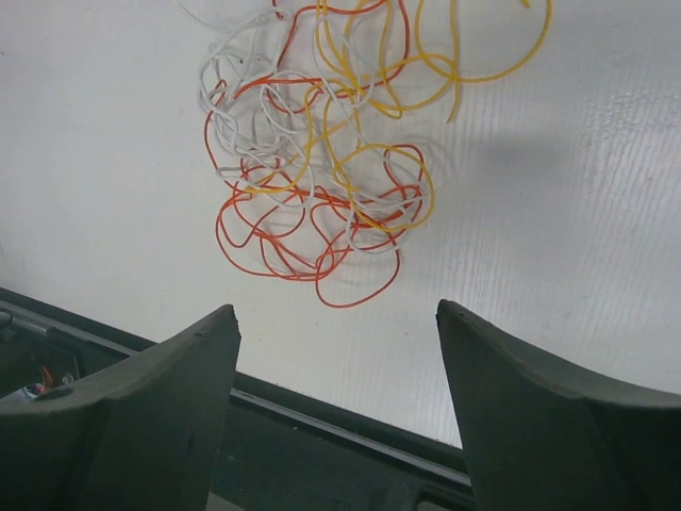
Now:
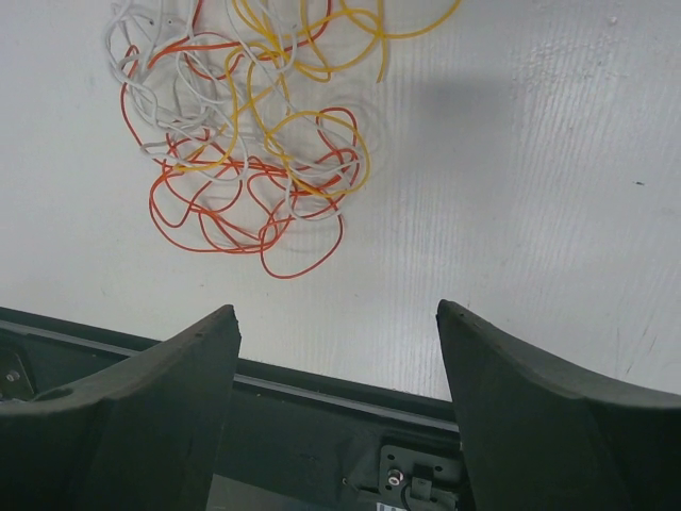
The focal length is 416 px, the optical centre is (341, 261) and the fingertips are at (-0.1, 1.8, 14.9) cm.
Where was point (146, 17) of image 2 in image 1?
[237, 57]
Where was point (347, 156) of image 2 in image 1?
[411, 192]
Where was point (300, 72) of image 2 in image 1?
[374, 108]
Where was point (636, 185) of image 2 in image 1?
out of view
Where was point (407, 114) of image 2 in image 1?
[474, 156]
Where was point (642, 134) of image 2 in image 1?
out of view
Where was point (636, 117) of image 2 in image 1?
out of view
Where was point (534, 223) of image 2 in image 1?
[604, 275]
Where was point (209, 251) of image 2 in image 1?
[265, 275]
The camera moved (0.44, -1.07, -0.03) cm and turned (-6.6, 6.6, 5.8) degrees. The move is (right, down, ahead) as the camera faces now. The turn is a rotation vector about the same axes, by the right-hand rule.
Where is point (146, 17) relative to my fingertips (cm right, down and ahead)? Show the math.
Match in image 1: (237, 57)
Lens distortion: small, but the shift is too small to rely on once the turn is undone
Estimated depth ≈ 26.3 cm
Right of the camera ≈ -12.5 cm
Down from the camera ≈ -15.6 cm
Offset = (right, down, depth) - fingertips = (-12.5, -15.6, 26.3) - (-0.1, 1.8, 14.9) = (-12.4, -17.4, 11.4) cm
Between the fingers? no
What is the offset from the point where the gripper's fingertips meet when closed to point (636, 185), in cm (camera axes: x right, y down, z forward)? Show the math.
Match in image 1: out of view, so can't triangulate
Estimated depth ≈ 22.5 cm
Right of the camera ≈ 16.2 cm
Down from the camera ≈ -4.1 cm
Offset = (right, down, depth) - fingertips = (16.2, -4.1, 22.5) - (-0.1, 1.8, 14.9) = (16.3, -5.9, 7.6) cm
Between the fingers? no
